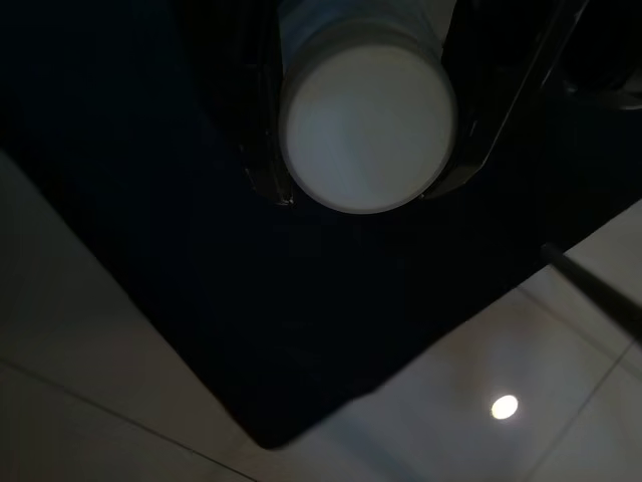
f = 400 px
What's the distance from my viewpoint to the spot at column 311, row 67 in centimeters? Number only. 6.9
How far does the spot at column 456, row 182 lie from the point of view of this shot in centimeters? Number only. 9.1
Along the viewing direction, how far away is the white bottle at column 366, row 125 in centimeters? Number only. 7.4
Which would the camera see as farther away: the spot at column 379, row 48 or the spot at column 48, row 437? spot at column 48, row 437
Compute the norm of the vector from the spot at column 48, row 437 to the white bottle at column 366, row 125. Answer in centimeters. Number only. 103.7
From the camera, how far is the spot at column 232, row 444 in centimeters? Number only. 79.6
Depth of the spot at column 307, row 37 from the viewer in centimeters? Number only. 7.4
